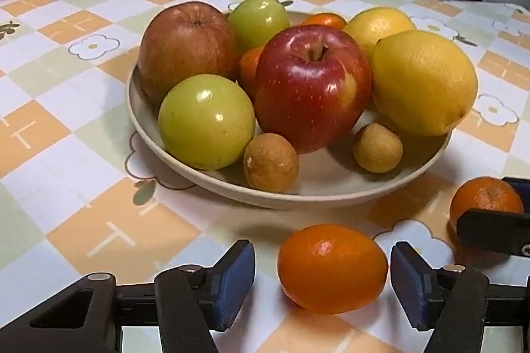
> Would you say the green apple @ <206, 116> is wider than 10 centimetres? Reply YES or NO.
NO.
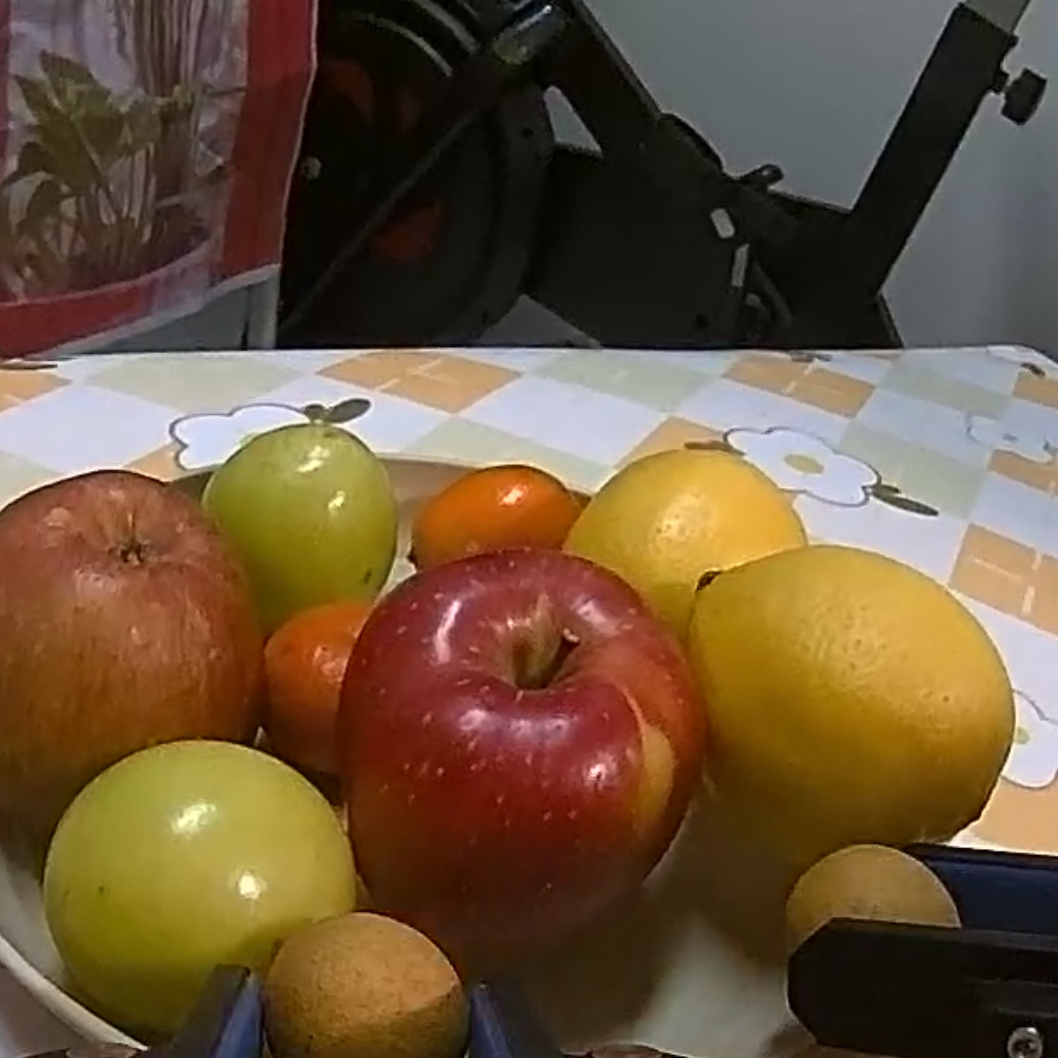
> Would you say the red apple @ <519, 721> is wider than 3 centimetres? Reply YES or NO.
YES.
